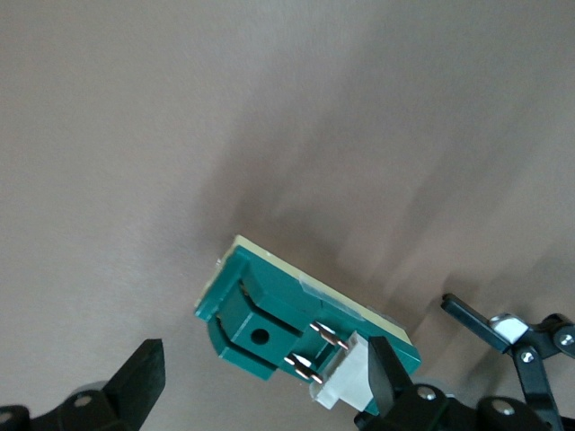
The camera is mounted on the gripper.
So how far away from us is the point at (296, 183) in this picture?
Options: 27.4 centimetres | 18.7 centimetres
18.7 centimetres

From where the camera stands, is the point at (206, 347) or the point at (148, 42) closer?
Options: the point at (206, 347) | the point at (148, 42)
the point at (148, 42)

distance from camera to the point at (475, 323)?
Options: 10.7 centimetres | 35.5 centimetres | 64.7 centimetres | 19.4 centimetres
19.4 centimetres

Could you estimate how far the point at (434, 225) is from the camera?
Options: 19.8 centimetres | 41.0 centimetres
19.8 centimetres

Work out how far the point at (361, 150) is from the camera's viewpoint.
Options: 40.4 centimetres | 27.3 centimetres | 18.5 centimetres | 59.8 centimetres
18.5 centimetres

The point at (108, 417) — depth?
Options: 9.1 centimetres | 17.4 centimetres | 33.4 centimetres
9.1 centimetres

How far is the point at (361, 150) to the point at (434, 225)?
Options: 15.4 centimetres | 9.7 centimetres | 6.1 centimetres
6.1 centimetres

